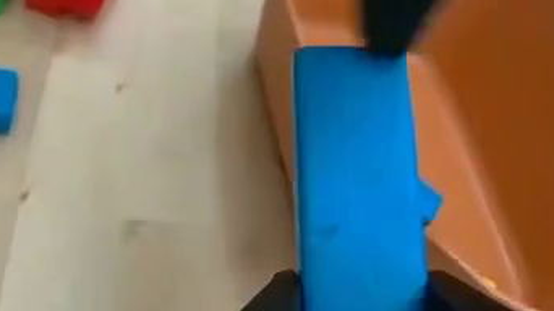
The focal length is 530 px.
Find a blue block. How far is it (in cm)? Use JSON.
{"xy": [362, 201], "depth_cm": 10.4}
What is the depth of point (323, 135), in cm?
10.6
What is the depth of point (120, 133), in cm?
28.1
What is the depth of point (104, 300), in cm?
23.6
